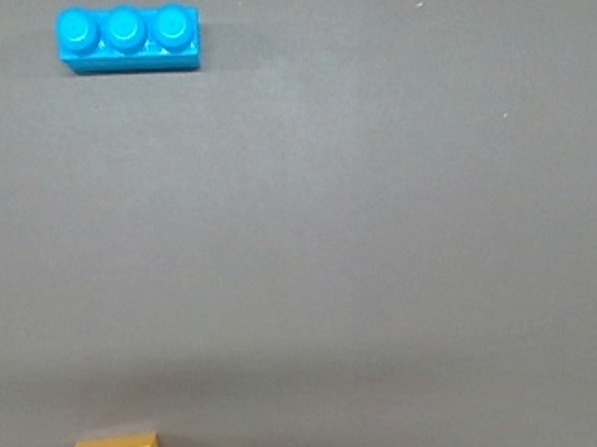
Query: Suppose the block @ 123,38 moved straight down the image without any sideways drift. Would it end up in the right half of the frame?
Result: No.
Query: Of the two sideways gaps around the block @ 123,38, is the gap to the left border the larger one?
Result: No.
